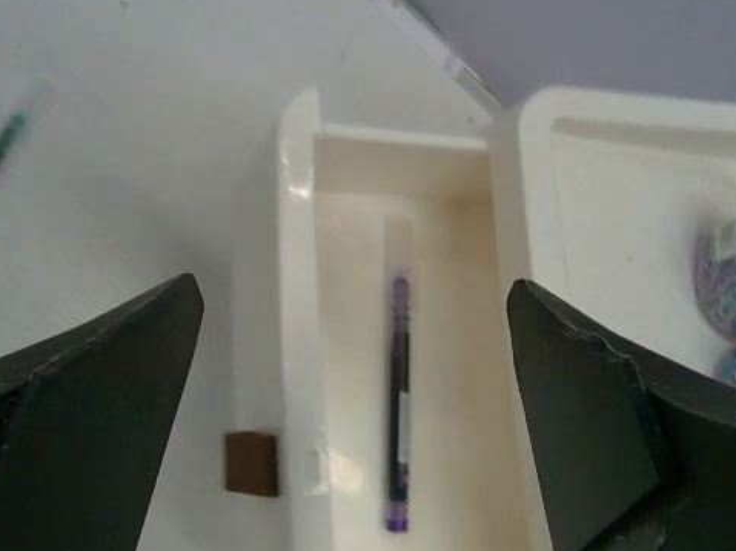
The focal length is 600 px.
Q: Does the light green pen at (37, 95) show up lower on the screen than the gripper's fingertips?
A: No.
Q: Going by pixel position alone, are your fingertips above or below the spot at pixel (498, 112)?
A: The fingertips appear below the spot at pixel (498, 112) in the shot.
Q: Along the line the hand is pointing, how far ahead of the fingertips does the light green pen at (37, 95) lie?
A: The remaining forward travel before the fingers are even with the light green pen at (37, 95) is 0.231 meters.
